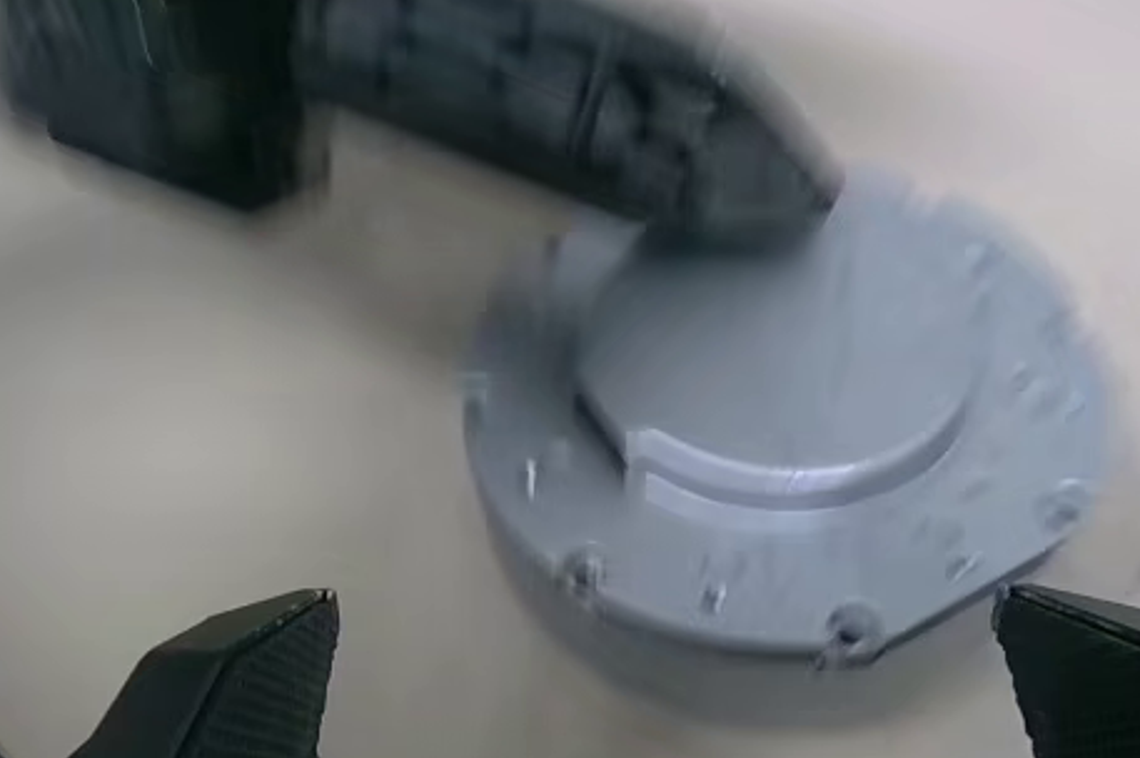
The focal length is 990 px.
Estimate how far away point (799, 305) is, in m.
0.149
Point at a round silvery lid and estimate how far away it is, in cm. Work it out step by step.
Location: (792, 450)
Opposite edges: (482, 494), (1093, 369)
Apparent span = √((1093 − 482)² + (494 − 369)²) = 624 px
True span ≈ 9.1 cm
Distance from the camera = focal length × true span ÷ apparent span = 990 × 9.1 ÷ 624 = 14.4 cm
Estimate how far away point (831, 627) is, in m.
0.124
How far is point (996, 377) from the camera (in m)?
0.143
